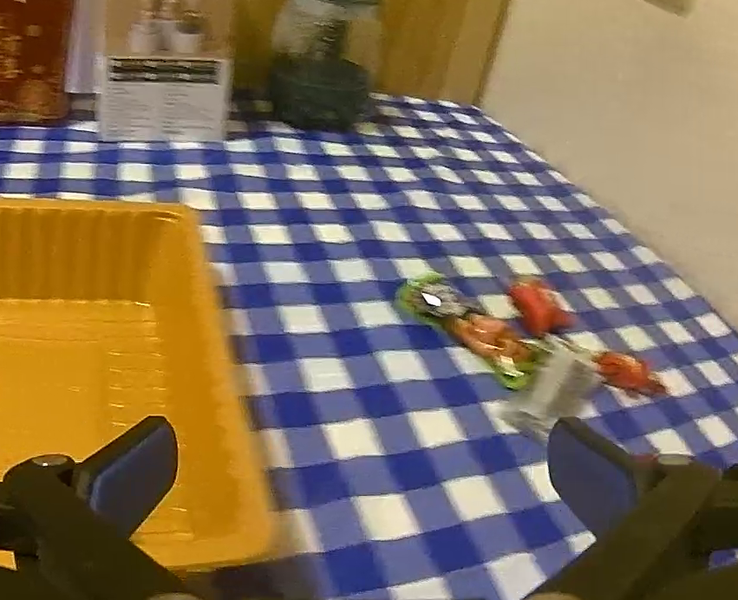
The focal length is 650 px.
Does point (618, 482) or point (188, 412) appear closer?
point (618, 482)

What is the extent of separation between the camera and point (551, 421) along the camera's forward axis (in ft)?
1.31

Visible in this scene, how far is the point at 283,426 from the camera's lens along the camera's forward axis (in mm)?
375

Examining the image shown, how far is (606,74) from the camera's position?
2.303 feet

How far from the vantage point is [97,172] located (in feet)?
1.85

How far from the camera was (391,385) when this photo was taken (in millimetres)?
423

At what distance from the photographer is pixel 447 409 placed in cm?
41.3

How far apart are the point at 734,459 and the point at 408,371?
257 millimetres

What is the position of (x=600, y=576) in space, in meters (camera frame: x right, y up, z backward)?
(0.027, -0.032, -0.067)

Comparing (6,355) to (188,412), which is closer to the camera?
(188,412)

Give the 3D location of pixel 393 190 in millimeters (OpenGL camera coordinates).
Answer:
(25, 111, -651)

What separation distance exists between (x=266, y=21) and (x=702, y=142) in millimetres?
524

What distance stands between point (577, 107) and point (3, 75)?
0.67 m

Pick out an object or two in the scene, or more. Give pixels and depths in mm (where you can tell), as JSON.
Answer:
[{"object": "red tin", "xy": [22, 45], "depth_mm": 549}, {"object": "orange tray", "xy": [26, 240], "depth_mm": 390}, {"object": "white box", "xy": [169, 45], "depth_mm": 576}, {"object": "long green packet", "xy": [468, 331], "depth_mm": 460}, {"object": "dark glass jar", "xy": [325, 54]}, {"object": "silver packet", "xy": [555, 392], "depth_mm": 412}]

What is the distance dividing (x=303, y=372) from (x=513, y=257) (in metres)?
0.26

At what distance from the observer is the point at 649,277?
61.6 centimetres

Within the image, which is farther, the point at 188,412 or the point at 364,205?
the point at 364,205

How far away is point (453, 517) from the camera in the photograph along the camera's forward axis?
34.4 cm
